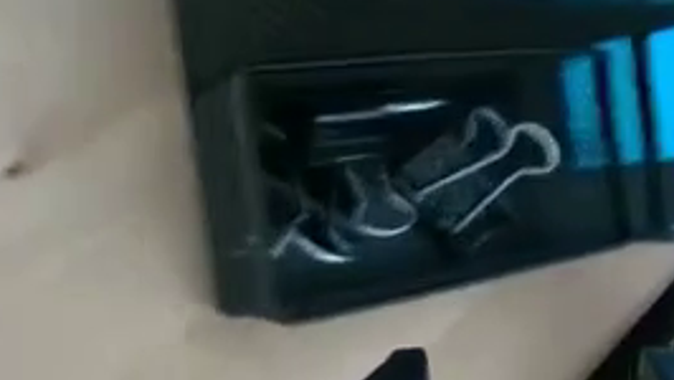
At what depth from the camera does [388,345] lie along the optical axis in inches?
8.84

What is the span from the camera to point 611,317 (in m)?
0.264

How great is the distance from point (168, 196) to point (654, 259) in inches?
6.67

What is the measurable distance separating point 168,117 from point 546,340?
0.132 m

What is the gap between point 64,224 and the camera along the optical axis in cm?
18.9

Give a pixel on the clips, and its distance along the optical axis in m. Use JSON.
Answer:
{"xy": [426, 181], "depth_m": 0.214}

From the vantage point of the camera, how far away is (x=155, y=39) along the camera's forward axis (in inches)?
7.89

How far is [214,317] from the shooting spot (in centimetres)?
20.2

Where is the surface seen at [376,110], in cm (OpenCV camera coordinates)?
(1.1, -2.0, 20.9)

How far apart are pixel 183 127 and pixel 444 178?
0.066 metres

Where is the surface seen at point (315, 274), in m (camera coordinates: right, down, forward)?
(-0.004, 0.020, 0.196)

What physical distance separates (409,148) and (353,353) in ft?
0.186

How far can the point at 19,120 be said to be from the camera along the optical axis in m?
0.186

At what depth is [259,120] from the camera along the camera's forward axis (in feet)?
0.619

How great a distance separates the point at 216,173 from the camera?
19.1 cm
